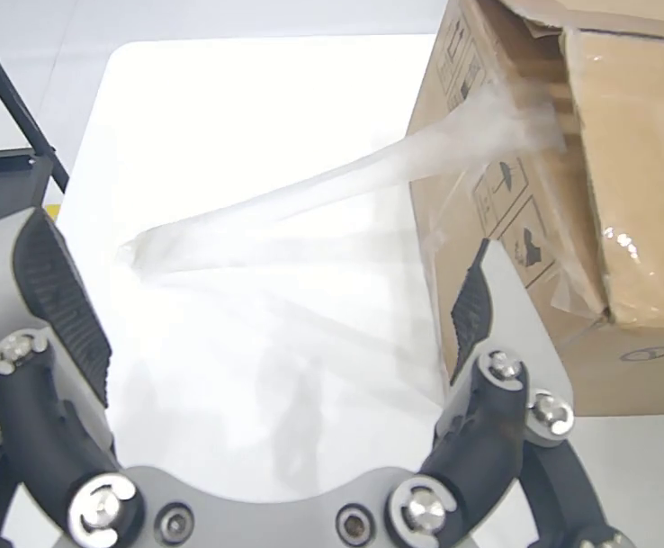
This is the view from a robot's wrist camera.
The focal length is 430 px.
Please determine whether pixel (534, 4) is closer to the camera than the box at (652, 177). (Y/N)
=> N
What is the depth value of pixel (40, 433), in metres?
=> 0.065 metres
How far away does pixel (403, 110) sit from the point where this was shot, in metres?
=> 0.432 metres
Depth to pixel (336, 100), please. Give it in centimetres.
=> 43.3 centimetres
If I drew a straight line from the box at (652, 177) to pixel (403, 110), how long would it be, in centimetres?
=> 29.5 centimetres
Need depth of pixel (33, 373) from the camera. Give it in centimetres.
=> 7.0 centimetres
